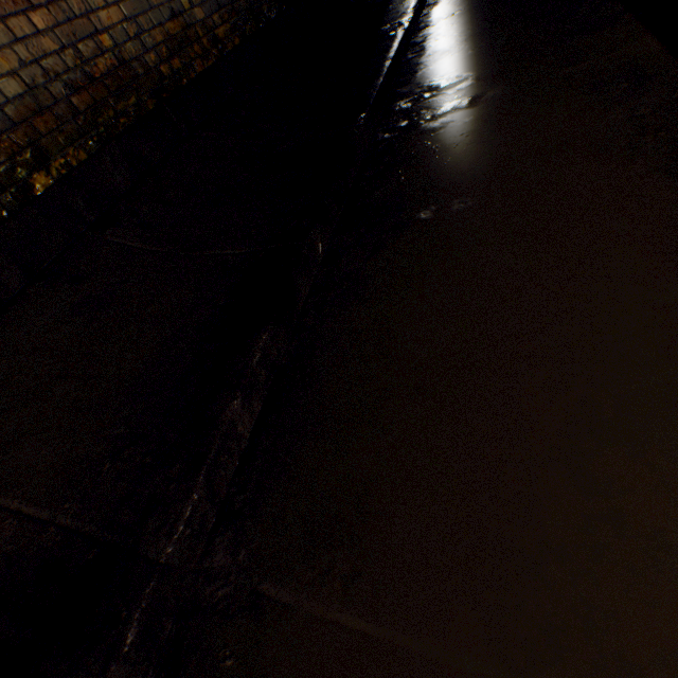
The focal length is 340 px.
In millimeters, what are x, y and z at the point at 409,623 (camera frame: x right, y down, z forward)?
(140, 564, 672)

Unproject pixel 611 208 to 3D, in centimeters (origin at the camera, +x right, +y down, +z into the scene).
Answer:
(90, -43, 111)

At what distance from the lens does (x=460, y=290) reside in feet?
3.80

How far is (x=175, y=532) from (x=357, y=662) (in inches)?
20.8

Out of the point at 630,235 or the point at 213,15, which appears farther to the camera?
the point at 213,15

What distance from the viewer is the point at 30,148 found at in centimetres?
185

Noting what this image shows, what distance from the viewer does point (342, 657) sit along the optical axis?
68 cm

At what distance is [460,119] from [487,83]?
428 mm

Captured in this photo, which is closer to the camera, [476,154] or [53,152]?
[476,154]

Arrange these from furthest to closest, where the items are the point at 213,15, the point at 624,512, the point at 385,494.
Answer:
the point at 213,15 → the point at 385,494 → the point at 624,512

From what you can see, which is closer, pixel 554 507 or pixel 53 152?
pixel 554 507

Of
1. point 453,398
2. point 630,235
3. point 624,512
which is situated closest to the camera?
point 624,512

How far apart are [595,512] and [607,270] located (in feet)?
2.23

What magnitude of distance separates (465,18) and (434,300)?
12.3ft

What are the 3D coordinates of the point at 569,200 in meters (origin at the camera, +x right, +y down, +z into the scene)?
(0.82, -0.49, 1.21)

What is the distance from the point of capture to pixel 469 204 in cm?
143

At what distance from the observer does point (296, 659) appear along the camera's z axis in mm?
710

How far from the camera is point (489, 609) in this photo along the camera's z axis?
2.09 ft

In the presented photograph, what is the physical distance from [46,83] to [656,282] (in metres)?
3.01

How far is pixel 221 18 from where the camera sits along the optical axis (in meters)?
3.20

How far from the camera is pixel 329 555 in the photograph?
81 cm

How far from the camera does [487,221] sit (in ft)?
4.33

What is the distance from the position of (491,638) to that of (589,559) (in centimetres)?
23
